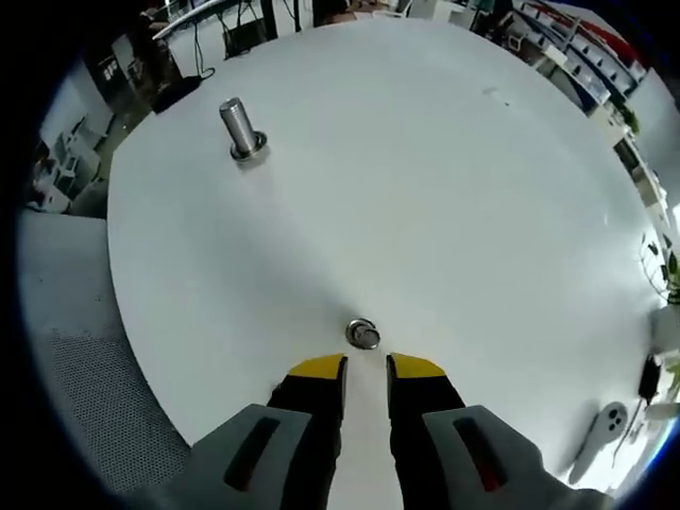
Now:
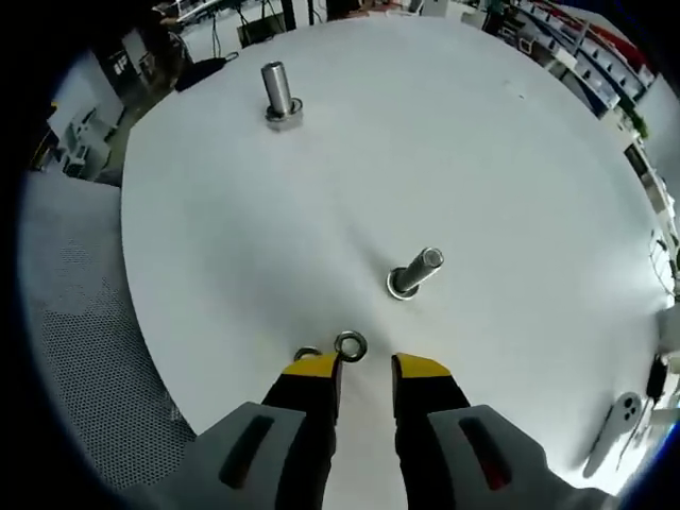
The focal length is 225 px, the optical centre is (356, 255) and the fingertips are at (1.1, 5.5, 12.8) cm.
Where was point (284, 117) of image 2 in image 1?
[249, 155]
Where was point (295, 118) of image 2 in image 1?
[261, 154]
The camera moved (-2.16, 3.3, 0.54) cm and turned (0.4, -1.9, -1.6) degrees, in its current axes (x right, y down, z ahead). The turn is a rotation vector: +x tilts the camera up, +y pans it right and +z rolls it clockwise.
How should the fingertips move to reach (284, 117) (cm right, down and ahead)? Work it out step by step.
In image 1: (249, 155)
Lens distortion: too large to triangulate
Depth ~ 16.3 cm
Right of the camera ~ -6.3 cm
Down from the camera ~ -12.2 cm
From the fingertips = (right, down, depth) - fingertips = (-6.3, -12.2, 16.3) - (1.1, 5.5, 12.8) = (-7.4, -17.7, 3.5) cm
Between the fingers? no
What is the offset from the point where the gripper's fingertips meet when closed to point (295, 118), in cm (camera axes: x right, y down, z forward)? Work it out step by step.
In image 1: (261, 154)
Lens distortion: too large to triangulate
Depth ~ 16.9 cm
Right of the camera ~ -5.4 cm
Down from the camera ~ -12.3 cm
From the fingertips = (right, down, depth) - fingertips = (-5.4, -12.3, 16.9) - (1.1, 5.5, 12.8) = (-6.5, -17.8, 4.1) cm
Between the fingers? no
